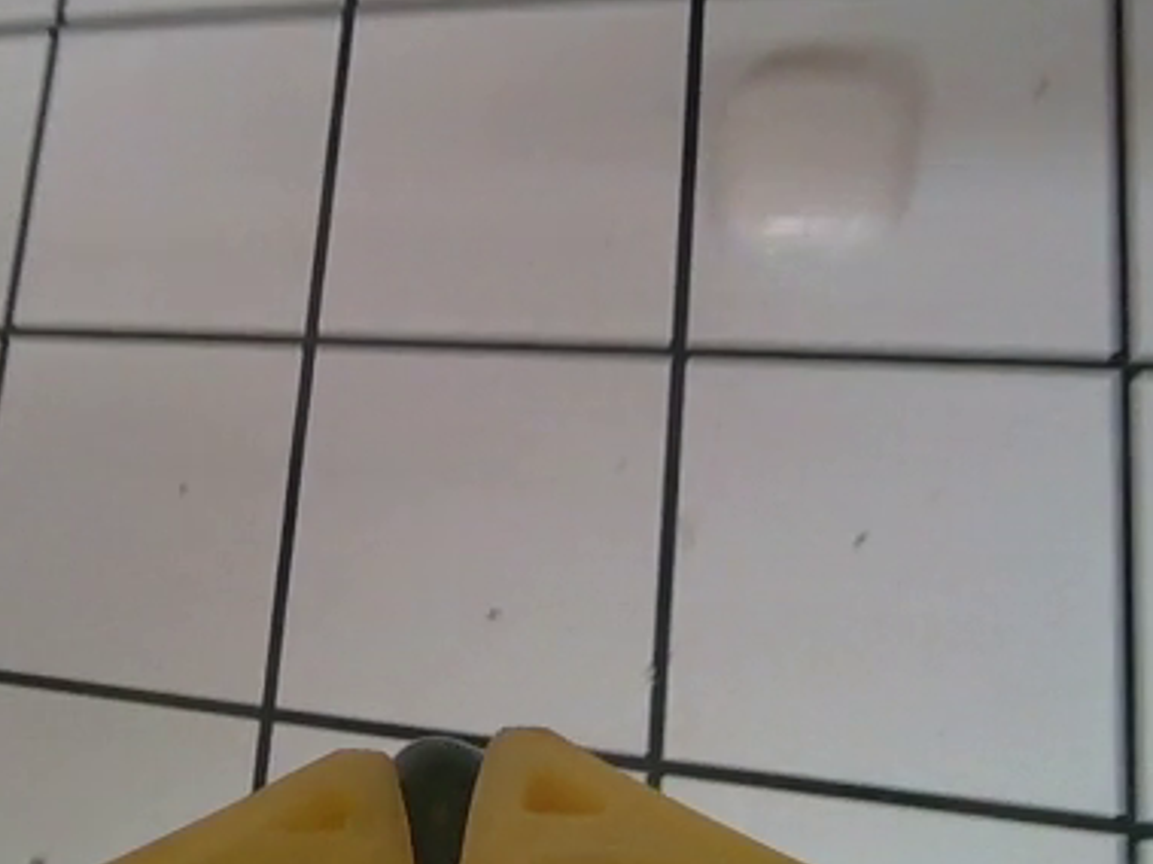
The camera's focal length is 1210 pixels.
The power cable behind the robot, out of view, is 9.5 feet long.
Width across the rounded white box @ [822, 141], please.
0.048 meters
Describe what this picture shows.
A yellow gripper with a dark piece between its jaws points at a white surface marked with a grid of black lines, with a rounded white object lying on it.
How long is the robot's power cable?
9.5 feet
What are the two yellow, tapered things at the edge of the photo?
The gripper's jaws
